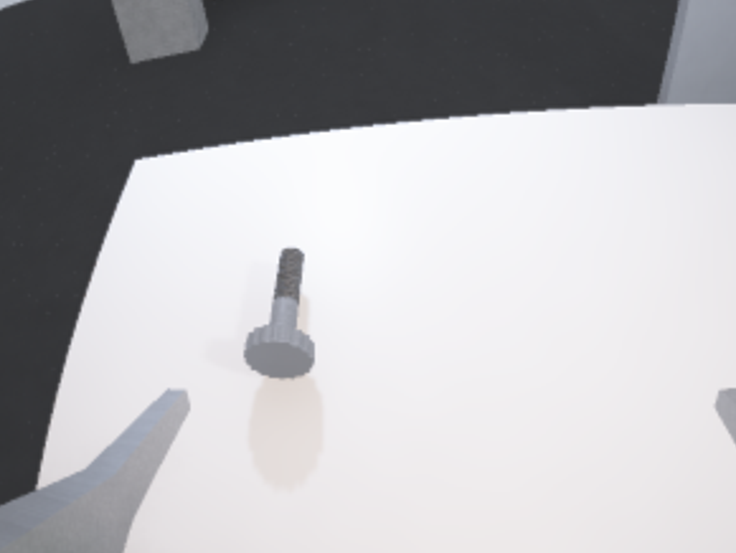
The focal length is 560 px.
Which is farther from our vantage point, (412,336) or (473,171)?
(473,171)

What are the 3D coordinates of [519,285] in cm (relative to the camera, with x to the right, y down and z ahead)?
(9.3, 0.6, 33.6)

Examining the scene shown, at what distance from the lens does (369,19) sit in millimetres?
2391

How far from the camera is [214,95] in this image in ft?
6.678

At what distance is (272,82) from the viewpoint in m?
2.047

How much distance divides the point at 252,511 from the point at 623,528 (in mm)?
181

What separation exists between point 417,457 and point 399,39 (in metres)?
2.228

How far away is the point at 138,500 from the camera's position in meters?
0.086

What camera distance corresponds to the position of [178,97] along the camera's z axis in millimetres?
2062

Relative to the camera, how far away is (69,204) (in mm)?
1676

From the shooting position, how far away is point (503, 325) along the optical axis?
0.317 metres

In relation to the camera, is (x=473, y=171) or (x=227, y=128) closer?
(x=473, y=171)

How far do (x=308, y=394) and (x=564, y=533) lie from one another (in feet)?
0.502

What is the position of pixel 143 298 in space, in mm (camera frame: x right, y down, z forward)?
(-155, 16, 361)

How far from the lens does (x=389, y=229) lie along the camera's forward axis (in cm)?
38.0

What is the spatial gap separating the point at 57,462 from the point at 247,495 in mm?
123
